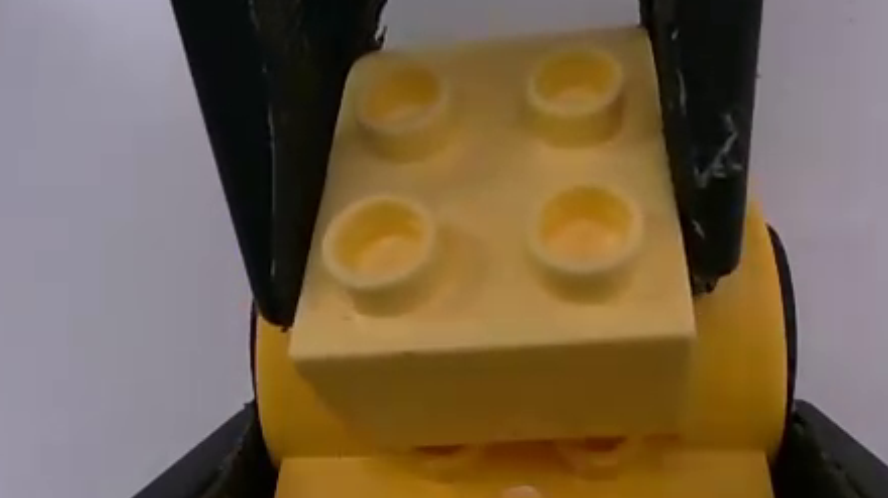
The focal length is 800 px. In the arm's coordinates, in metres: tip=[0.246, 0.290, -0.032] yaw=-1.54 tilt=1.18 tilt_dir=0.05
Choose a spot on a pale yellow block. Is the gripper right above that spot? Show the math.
Pale yellow block: at (497, 244)
Spot straight below the gripper: (528, 452)
Gap right in the image ~ -0.001 m
Gap up in the image ~ 0.002 m
Image right, in the arm's axes = (cos(yaw), sin(yaw)) = (cos(-1.54), sin(-1.54)) = (0.031, -1.000)
Image up, in the arm's axes = (-sin(yaw), cos(yaw)) = (1.000, 0.031)
Move = gap right * image right + gap up * image up = -0.001 * (0.031, -1.000) + 0.002 * (1.000, 0.031) = (0.002, 0.001) m
Goal = tip + move = (0.246, 0.290) + (0.002, 0.001) = (0.248, 0.291) m
Distance to move = sqrt(0.002**2 + 0.001**2) = 0.002 m
Lined up (within 0.02 m)? 0.002 < 0.02, so yes
